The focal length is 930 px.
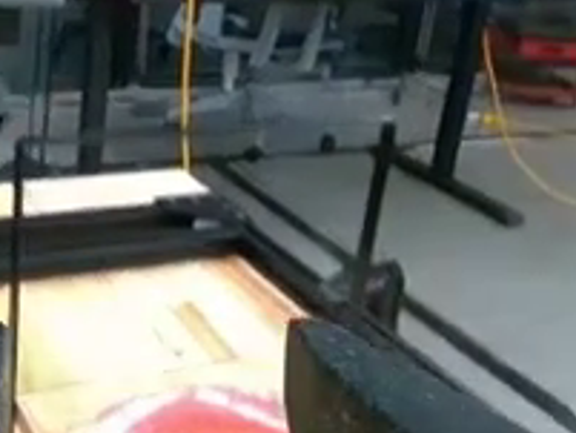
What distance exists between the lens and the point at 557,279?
2929 mm

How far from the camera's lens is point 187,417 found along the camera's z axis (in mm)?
430

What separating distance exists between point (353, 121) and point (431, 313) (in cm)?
133.8

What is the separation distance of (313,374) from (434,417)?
0.057ft

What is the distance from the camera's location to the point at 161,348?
59.8 cm

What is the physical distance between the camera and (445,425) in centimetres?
8.3

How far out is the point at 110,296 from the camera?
25.40 inches

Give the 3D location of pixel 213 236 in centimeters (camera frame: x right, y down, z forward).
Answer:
(-6.0, 1.5, 73.6)

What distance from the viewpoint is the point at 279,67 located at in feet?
11.837

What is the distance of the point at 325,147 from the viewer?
3709 millimetres

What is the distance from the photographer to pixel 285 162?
139.15 inches

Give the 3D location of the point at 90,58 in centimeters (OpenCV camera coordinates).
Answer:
(-59.3, -47.6, 275.7)

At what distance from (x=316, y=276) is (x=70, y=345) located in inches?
7.54

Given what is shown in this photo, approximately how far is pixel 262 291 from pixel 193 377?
0.435 ft

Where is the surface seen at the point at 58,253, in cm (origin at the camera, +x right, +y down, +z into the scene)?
(-16.7, 2.7, 66.7)

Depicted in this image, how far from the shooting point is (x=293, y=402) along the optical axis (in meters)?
0.106

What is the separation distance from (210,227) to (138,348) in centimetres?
17.3
